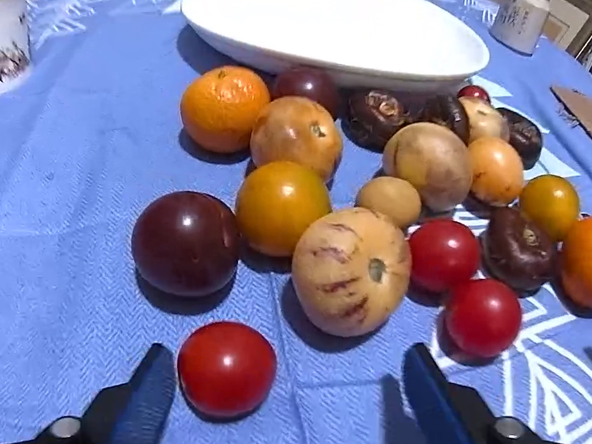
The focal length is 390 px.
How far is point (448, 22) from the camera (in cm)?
31.1
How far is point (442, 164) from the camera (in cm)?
16.1
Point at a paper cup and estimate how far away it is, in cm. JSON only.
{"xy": [4, 70], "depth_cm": 21.7}
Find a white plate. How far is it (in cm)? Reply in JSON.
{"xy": [369, 33], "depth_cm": 31.3}
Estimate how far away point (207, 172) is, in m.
0.189
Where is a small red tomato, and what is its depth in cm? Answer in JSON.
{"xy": [225, 361], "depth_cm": 10.8}
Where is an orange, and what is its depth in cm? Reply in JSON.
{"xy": [222, 104], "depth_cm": 17.4}
